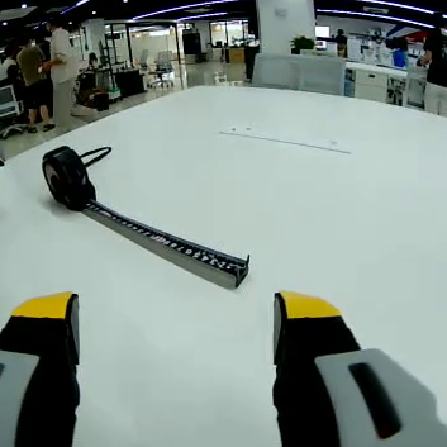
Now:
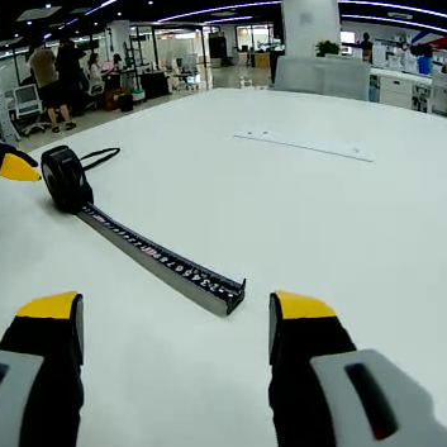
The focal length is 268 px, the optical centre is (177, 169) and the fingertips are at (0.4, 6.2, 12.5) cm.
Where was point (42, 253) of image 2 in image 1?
[49, 250]
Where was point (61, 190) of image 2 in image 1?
[64, 189]
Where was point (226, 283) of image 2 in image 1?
[231, 260]
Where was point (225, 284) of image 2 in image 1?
[232, 261]
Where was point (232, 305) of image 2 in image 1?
[239, 278]
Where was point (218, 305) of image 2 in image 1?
[227, 279]
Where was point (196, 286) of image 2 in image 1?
[207, 265]
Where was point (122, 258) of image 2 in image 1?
[131, 248]
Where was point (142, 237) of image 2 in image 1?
[150, 227]
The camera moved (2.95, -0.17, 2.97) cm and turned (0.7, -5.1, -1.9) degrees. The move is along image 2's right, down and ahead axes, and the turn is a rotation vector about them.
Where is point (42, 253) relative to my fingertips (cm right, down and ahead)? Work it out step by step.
Same point in image 1: (49, 250)
Lens distortion: too large to triangulate
Depth ≈ 27.1 cm
Right of the camera ≈ -15.7 cm
Down from the camera ≈ 9.8 cm
From the fingertips = (right, down, depth) - fingertips = (-15.7, 9.8, 27.1) - (0.4, 6.2, 12.5) = (-16.1, 3.6, 14.6) cm
Would the fingertips close on that exact spot? no
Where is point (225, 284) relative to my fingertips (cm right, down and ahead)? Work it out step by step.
Same point in image 1: (232, 261)
Lens distortion: large, but it has little effect on this depth
Corrected for the turn = (232, 261) rotated by (-0.7, 5.1, 1.9) degrees = (254, 269)
Shift in x = 254 - 225 = 29 px
Pixels from centre = 254 - 177 = 77 px
Depth = (focal length × move right - pixels from centre × move ahead) / shift = (268 × 2.95 - 77 × 2.97) / 29 = (790.6 - 228.69) / 29 = 561.91 / 29 = 19.4 cm
Right of the camera ≈ 3.8 cm
Down from the camera ≈ 9.0 cm
From the fingertips = (right, down, depth) - fingertips = (3.8, 9.0, 19.4) - (0.4, 6.2, 12.5) = (3.4, 2.8, 6.9) cm
Would the fingertips close on that exact spot? no
